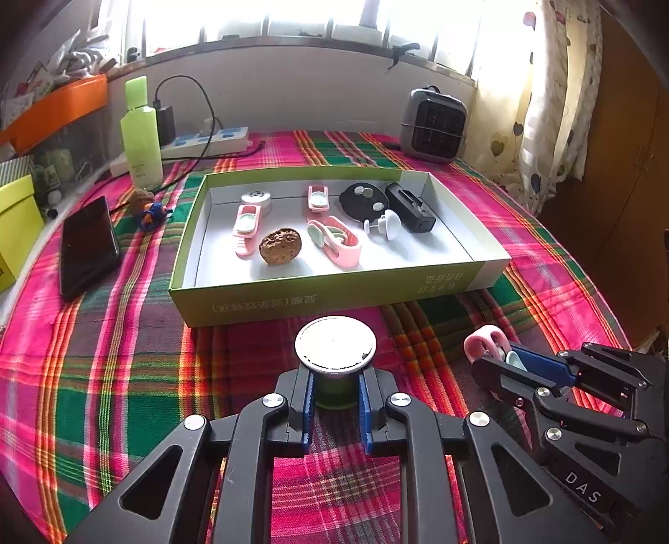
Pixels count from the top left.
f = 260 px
[request] how far apart the surface at [136, 266] and the green box at [334, 298]
Use inches. Round it. Just the number.
[reply] 7
[request] is the surface at [241, 96] nearer to camera compared to the surface at [533, 396]
Return a boolean.
[reply] false
